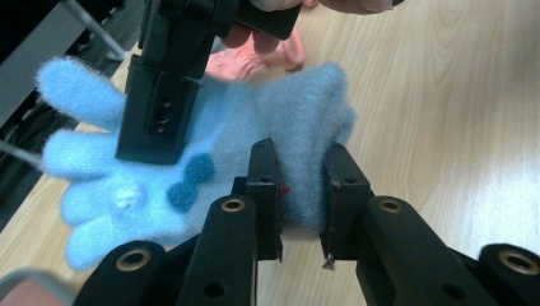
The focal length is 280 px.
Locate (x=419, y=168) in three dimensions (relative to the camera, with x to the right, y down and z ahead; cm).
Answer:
(12.4, 1.3, 22.9)

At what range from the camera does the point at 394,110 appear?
0.262m

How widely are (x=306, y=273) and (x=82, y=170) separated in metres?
0.174

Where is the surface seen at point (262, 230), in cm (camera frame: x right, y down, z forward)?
(-0.2, 2.0, 7.1)

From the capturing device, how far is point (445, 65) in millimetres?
266

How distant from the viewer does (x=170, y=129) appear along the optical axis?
99 millimetres

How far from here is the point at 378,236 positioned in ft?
0.203

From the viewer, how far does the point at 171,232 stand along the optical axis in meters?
0.115

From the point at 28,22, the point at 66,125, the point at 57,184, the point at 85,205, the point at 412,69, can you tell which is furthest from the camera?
the point at 66,125

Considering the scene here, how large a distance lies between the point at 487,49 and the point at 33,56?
5.817 ft

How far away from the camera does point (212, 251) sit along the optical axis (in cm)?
5.0

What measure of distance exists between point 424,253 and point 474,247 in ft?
0.607

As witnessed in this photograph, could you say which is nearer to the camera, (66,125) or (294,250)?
(294,250)

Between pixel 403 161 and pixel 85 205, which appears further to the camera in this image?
pixel 403 161

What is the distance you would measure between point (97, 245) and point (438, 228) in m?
0.218

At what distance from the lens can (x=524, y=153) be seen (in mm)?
209

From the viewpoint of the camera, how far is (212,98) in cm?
12.4

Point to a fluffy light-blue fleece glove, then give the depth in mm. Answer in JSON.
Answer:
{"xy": [243, 142], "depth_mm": 102}
